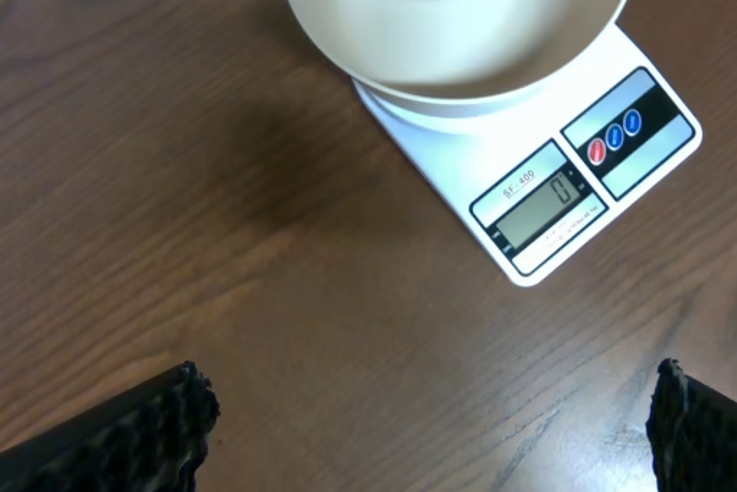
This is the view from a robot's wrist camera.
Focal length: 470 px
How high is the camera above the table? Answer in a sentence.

The camera is at 30.0 cm.

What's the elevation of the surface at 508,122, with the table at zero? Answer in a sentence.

Its height is 2.2 cm.

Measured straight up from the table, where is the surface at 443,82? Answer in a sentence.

It's 3.9 cm up.

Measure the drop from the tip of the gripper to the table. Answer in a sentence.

The tips are 20.1 cm up.

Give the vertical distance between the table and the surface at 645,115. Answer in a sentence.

It's 1.6 cm up.

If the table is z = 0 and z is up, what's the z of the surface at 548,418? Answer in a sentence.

Its height is 0.0 cm.

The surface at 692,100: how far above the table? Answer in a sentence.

Its height is 0.0 cm.

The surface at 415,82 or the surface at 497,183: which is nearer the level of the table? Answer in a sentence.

The surface at 497,183 is lower.

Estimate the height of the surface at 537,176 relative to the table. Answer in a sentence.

It's 1.8 cm up.

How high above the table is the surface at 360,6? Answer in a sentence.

It's 4.9 cm up.

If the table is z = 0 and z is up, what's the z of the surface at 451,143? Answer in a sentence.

Its height is 2.1 cm.

